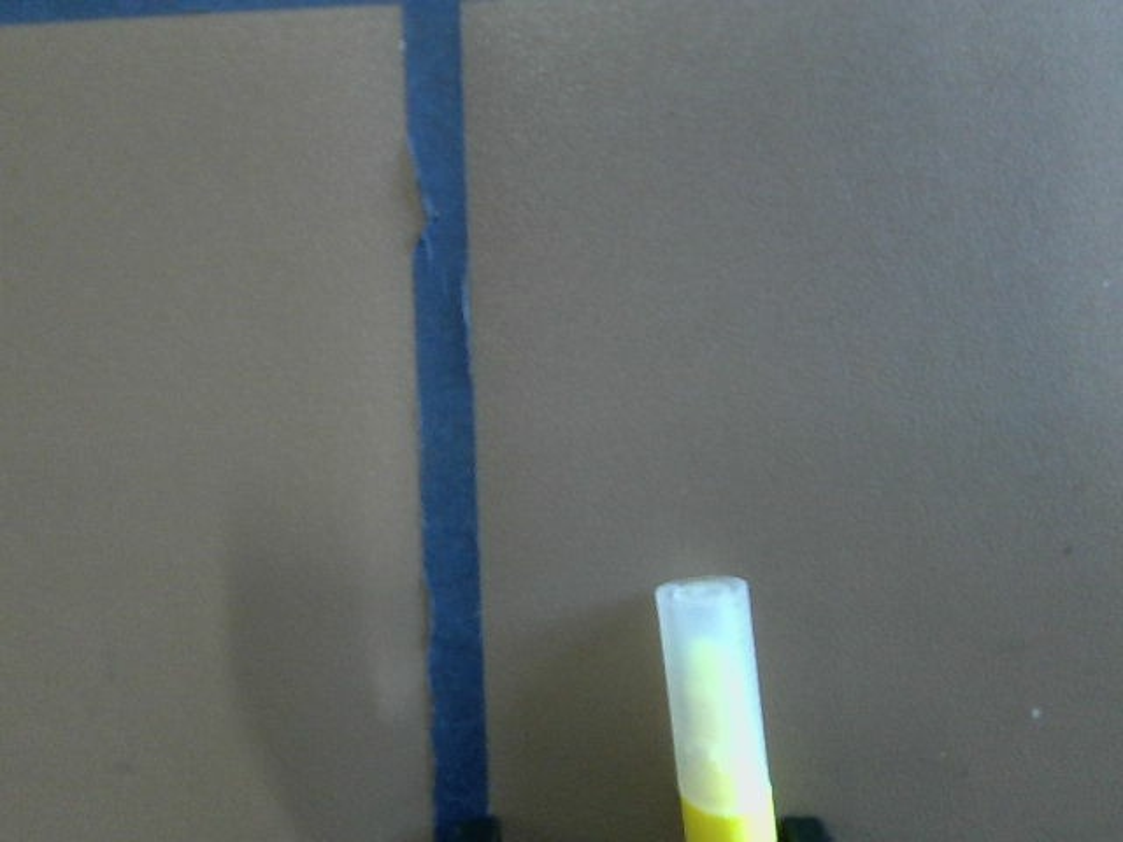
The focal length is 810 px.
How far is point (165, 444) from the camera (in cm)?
14.6
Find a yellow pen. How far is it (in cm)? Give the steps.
Pixel: (704, 613)
Opposite edges: (671, 717), (760, 706)
Size in pixels = sqrt((760 - 671)^2 + (717 - 706)^2) = 90 px
Physical size ≈ 1.5 cm
Depth = focal length * physical size / size in pixels = 810 * 1.5 / 90 = 13.5 cm
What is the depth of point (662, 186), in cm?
14.2
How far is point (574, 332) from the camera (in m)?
0.144
